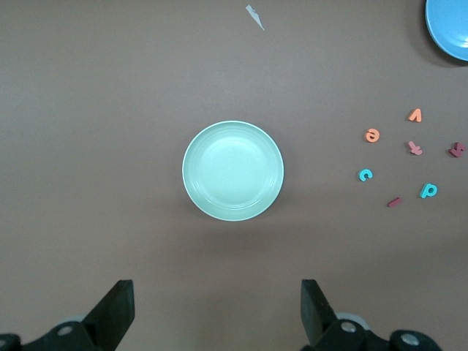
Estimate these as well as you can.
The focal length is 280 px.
### Quick one: gripper-relative move to the round pale mint-green plate at pixel (232, 168), all three components? Measure in cm. Round it. Use a full sentence.
The displacement from the fingertips to the round pale mint-green plate at pixel (232, 168) in the end-effector frame is 0cm right, 5cm up and 41cm forward.

